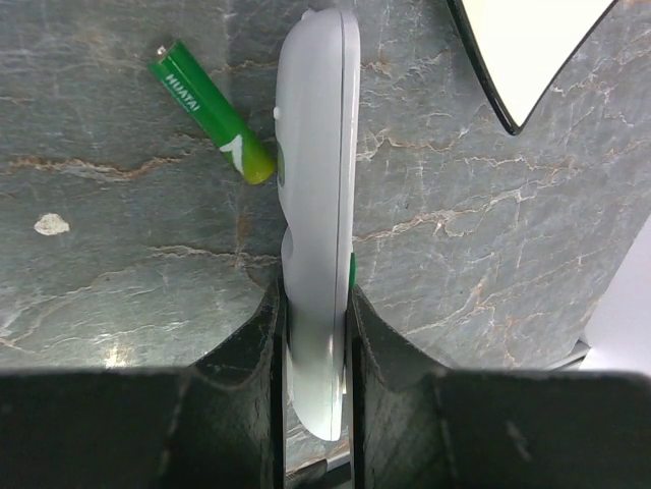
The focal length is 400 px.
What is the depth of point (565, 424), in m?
0.031
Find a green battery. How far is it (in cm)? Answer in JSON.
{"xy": [177, 68], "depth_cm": 9.7}
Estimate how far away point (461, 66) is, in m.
0.157
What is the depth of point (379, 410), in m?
0.070
